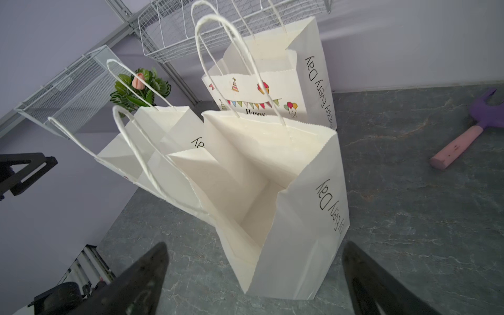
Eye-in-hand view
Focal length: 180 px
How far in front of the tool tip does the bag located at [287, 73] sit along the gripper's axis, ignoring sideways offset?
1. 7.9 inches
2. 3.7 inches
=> 1
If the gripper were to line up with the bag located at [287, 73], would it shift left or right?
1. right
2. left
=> 1
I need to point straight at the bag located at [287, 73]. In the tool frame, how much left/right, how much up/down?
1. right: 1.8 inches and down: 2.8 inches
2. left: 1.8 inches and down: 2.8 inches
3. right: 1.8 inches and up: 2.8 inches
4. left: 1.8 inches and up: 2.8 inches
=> 3
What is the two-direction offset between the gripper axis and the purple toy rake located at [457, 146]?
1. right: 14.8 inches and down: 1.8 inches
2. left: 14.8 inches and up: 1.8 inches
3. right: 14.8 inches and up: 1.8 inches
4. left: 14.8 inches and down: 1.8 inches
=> 1
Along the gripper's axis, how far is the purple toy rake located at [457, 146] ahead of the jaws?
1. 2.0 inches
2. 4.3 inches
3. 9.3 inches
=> 3
